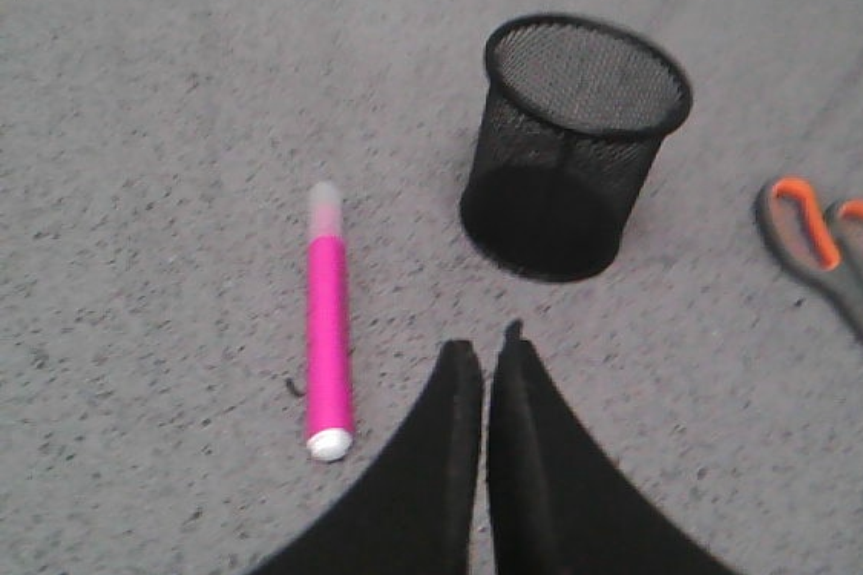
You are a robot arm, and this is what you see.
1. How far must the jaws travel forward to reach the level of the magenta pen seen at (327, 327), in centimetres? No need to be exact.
16 centimetres
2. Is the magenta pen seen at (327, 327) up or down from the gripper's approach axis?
down
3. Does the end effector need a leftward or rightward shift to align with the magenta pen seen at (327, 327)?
left
